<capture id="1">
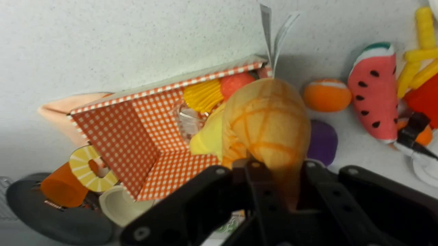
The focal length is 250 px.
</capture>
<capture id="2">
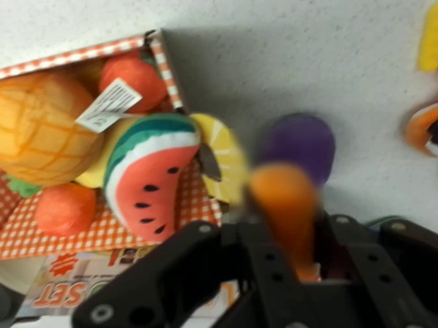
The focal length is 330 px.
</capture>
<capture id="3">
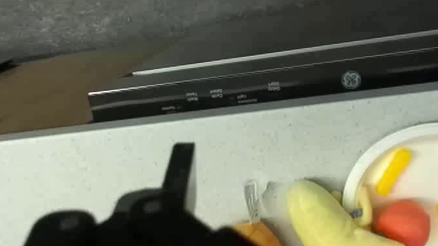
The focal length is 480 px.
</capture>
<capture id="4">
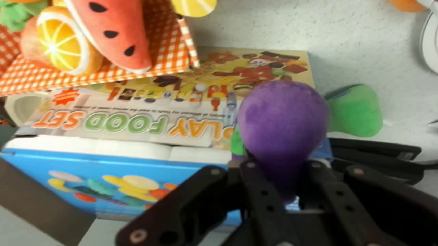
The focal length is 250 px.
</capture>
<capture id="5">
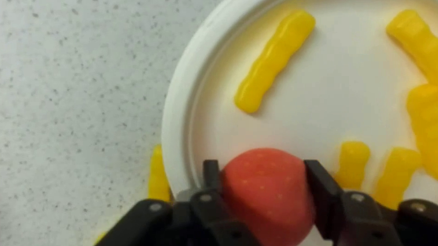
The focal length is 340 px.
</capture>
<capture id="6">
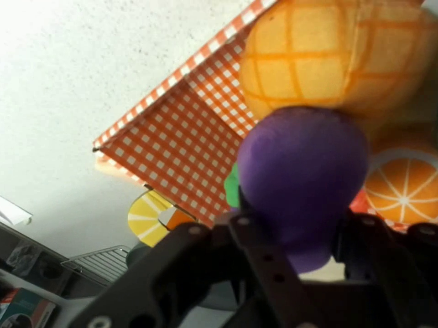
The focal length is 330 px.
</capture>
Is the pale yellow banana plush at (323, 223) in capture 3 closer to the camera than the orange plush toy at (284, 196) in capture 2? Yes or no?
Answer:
no
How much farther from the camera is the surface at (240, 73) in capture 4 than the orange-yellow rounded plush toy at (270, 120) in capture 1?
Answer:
4.8 inches
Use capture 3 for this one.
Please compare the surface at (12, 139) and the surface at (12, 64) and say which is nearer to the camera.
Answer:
the surface at (12, 139)
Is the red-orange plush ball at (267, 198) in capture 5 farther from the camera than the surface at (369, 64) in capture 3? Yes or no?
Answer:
no
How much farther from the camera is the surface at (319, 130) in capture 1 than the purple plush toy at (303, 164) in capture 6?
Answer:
8.8 inches
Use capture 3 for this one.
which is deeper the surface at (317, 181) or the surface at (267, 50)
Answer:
the surface at (267, 50)
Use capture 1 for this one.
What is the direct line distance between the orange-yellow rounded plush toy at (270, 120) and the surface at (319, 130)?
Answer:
9.3 inches
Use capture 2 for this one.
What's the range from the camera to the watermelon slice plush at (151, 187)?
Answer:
8.7 inches
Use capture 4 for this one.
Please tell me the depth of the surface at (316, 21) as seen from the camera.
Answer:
11.1 inches
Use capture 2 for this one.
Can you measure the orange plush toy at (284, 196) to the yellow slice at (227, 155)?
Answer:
3.1 inches
